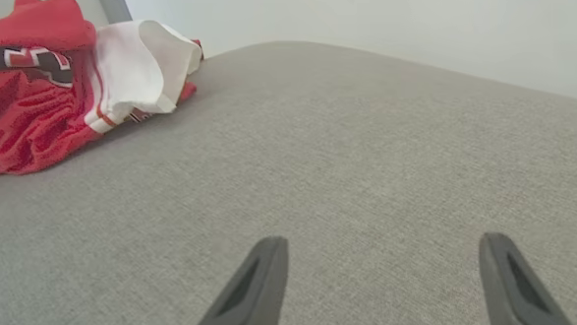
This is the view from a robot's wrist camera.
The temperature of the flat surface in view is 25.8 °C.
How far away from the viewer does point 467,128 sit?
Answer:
In this image, the depth of point 467,128 is roughly 0.304 metres.
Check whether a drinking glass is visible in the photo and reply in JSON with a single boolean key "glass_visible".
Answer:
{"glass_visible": false}
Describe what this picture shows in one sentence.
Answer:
A crumpled red and white piece of fabric lies at the upper left of a mostly bare grey surface, with two gripper fingers at the bottom edge.
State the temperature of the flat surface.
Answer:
25.8 °C
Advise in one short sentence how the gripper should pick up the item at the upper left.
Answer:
Pinch a raised fold of the fabric and lift it slowly.
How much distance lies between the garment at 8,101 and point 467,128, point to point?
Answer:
Between the garment at 8,101 and point 467,128, the distance is 0.326 metres.
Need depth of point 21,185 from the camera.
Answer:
Seen from the camera, point 21,185 lies at a depth of 0.386 metres.
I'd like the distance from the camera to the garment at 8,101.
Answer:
Measured from the camera, the garment at 8,101 is 0.401 metres away.
